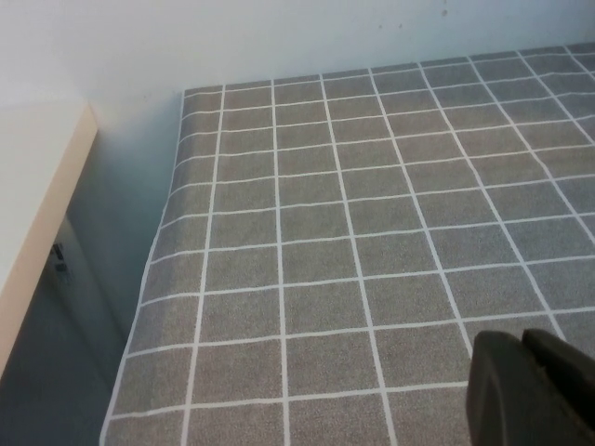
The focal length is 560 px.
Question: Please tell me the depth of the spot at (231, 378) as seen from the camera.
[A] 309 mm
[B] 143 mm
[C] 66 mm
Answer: A

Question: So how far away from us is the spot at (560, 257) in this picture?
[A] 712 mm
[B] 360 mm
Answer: B

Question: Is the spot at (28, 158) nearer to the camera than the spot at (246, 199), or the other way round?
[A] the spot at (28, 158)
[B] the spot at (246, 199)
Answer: B

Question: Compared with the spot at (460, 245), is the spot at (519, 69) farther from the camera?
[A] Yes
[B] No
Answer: A

